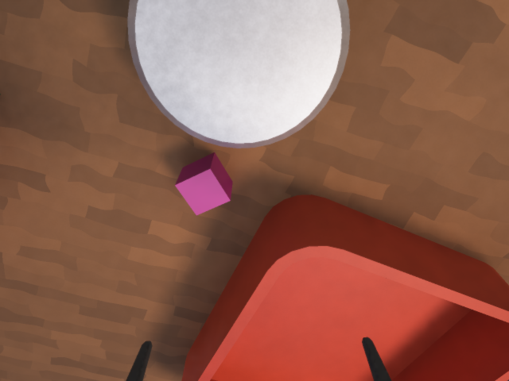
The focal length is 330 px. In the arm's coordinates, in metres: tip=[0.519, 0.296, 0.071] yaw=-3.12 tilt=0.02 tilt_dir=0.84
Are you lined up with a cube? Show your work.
Cube: pixel (204, 184)
Going straight down, the gripper lands at: (256, 203)
Offset right in the image ≈ -0.026 m
Offset up in the image ≈ 0.026 m
Image right, in the arm's axes = (cos(yaw), sin(yaw)) = (cos(-3.12), sin(-3.12)) = (-1.000, -0.022)
Image up, in the arm's axes = (-sin(yaw), cos(yaw)) = (0.022, -1.000)
Move = offset right × image right + offset up × image up = -0.026 × (-1.000, -0.022) + 0.026 × (0.022, -1.000) = (0.027, -0.025) m
Goal = tip + move = (0.519, 0.296) + (0.027, -0.025) = (0.546, 0.271) m
Length of the move = √(0.027² + (-0.025)²) = 0.037 m
Lined up (within 0.02 m)? 0.037 ≥ 0.02, so no
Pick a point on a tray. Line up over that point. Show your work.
Tray: pixel (351, 305)
Going straight down, the gripper lands at: (256, 203)
Offset right in the image ≈ 0.067 m
Offset up in the image ≈ -0.085 m
Image right, in the arm's axes = (cos(yaw), sin(yaw)) = (cos(-3.12), sin(-3.12)) = (-1.000, -0.022)
Image up, in the arm's axes = (-sin(yaw), cos(yaw)) = (0.022, -1.000)
Move = offset right × image right + offset up × image up = 0.067 × (-1.000, -0.022) + (-0.085) × (0.022, -1.000) = (-0.069, 0.084) m
Goal = tip + move = (0.519, 0.296) + (-0.069, 0.084) = (0.450, 0.380) m
Length of the move = √((-0.069)² + 0.084²) = 0.109 m
Lined up before moving (within 0.02 m)? 0.109 ≥ 0.02, so no
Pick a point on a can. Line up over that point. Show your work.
Can: pixel (239, 63)
Going straight down, the gripper lands at: (256, 203)
Offset right in the image ≈ -0.005 m
Offset up in the image ≈ 0.086 m
Image right, in the arm's axes = (cos(yaw), sin(yaw)) = (cos(-3.12), sin(-3.12)) = (-1.000, -0.022)
Image up, in the arm's axes = (-sin(yaw), cos(yaw)) = (0.022, -1.000)
Move = offset right × image right + offset up × image up = -0.005 × (-1.000, -0.022) + 0.086 × (0.022, -1.000) = (0.007, -0.086) m
Goal = tip + move = (0.519, 0.296) + (0.007, -0.086) = (0.526, 0.210) m
Length of the move = √(0.007² + (-0.086)²) = 0.086 m
Lined up before moving (within 0.02 m)? 0.086 ≥ 0.02, so no
